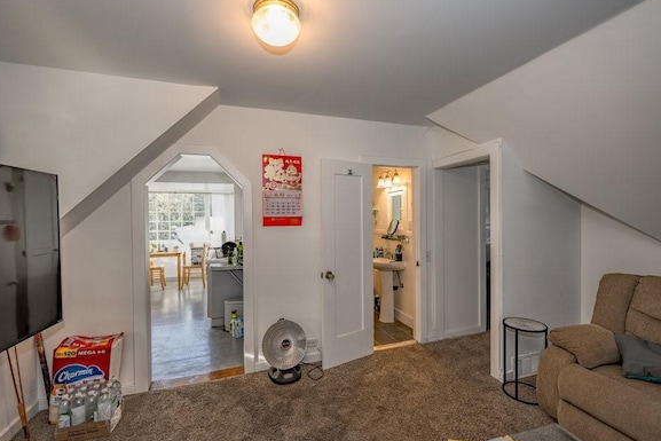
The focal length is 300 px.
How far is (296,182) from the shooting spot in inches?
116

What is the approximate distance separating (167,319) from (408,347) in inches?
137

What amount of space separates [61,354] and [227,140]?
6.71 ft

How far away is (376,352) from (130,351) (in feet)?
7.44

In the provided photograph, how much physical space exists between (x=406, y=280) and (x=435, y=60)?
2897 mm

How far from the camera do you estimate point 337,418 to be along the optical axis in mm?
2146

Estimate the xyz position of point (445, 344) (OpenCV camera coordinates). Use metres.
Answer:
(1.27, 1.37, 3.36)

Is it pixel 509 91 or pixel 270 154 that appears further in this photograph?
pixel 270 154

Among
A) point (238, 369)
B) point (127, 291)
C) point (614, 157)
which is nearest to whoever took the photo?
point (614, 157)

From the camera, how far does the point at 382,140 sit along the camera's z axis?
3317 mm

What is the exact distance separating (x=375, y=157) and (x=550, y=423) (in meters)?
2.59

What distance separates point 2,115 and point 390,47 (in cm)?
248

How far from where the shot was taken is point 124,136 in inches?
83.1

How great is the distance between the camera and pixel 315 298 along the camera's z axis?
304cm

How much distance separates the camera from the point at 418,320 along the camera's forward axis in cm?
342

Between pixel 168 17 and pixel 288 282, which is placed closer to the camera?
pixel 168 17

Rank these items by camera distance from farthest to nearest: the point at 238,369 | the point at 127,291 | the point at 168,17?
the point at 238,369 → the point at 127,291 → the point at 168,17

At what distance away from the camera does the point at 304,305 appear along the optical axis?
118 inches

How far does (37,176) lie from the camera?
5.51 feet

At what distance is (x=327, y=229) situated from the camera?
2.87 m

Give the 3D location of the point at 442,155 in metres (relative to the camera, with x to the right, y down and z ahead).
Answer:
(1.25, -0.73, 3.36)

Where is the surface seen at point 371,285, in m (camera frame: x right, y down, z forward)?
(0.43, 0.69, 3.19)

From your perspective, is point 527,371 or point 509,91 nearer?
point 509,91
